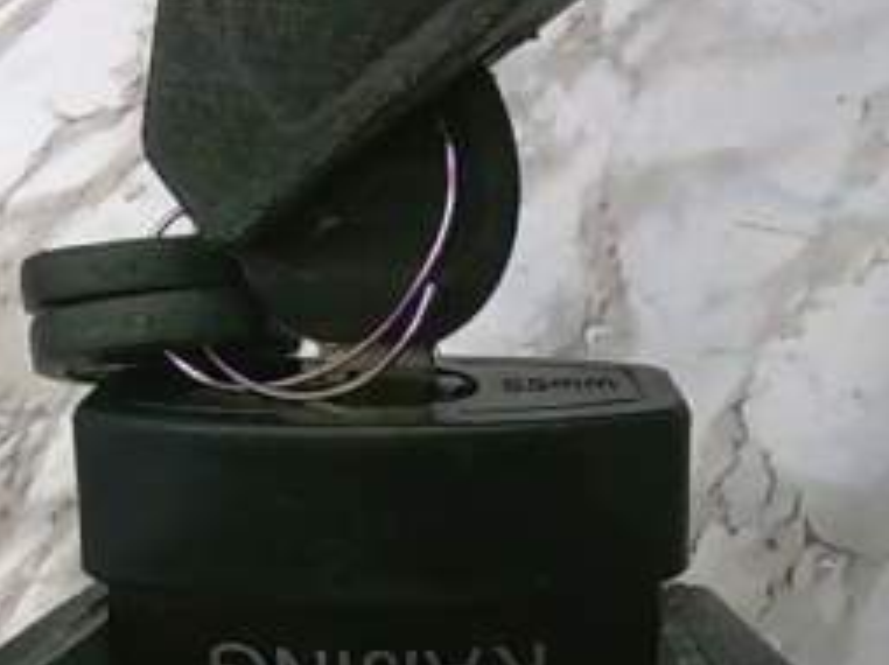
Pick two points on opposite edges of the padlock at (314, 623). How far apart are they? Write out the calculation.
True size ≈ 5.0 cm
Opposite edges: (113, 623), (656, 623)
Size in pixels = 656 − 113 = 543 px
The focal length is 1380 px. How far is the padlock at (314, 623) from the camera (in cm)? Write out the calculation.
Depth = focal length × true size / size in pixels = 1380 × 5.0 / 543 = 12.7 cm
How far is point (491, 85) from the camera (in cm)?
12.3
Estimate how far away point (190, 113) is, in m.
0.118
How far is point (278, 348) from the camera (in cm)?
13.0
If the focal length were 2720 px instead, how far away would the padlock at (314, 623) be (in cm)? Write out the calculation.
Depth = focal length × true size / size in pixels = 2720 × 5.0 / 543 = 25.0 cm
